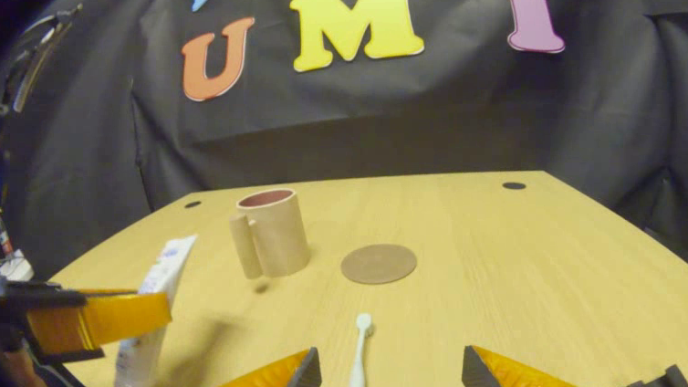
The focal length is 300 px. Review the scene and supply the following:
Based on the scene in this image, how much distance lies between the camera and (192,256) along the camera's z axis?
1.386ft

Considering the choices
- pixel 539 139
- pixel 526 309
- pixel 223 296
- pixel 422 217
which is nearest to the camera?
pixel 526 309

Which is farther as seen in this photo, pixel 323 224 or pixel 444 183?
pixel 444 183

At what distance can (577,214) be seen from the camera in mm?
372

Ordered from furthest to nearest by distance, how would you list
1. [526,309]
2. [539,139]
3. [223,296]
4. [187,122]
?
[187,122] → [539,139] → [223,296] → [526,309]

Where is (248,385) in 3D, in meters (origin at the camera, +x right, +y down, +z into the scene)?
(-0.046, 0.089, 0.095)

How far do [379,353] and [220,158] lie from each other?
875 mm

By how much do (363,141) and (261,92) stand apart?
353mm

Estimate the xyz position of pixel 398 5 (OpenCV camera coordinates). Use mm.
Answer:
(112, -572, 619)

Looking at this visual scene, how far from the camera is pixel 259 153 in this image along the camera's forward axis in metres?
0.854

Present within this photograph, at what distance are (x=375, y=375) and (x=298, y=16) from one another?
0.930m

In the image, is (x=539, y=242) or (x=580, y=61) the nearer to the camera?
(x=539, y=242)

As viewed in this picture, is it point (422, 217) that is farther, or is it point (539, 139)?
point (539, 139)

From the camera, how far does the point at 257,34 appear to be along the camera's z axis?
0.762m

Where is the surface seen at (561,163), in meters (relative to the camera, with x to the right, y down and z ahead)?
(0.551, -0.104, 0.602)

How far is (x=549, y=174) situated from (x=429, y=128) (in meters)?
0.350

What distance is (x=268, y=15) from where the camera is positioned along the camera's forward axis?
737 mm

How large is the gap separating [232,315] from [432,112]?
2.126ft

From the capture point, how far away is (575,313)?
0.175 m

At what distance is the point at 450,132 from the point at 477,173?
137mm

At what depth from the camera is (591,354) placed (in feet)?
0.409

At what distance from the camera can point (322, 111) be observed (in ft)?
2.500

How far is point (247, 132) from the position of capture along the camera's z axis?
0.842 meters
